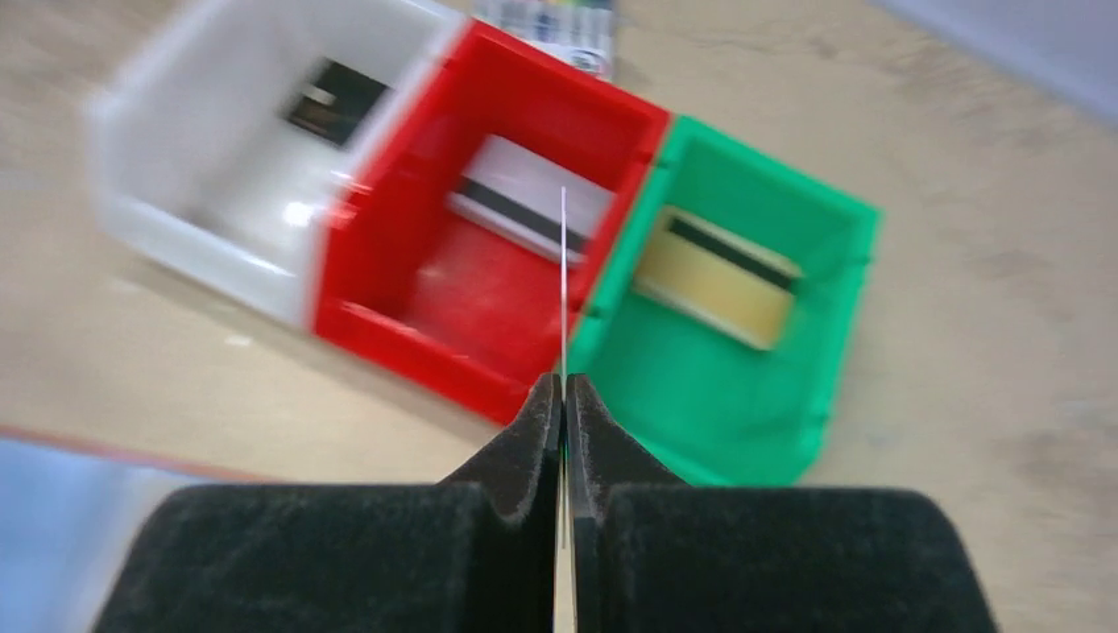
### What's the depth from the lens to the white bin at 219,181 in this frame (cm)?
33

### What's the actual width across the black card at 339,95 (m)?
0.04

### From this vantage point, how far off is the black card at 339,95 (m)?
0.36

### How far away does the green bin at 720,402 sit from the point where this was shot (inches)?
13

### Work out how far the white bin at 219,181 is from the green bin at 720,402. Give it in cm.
32

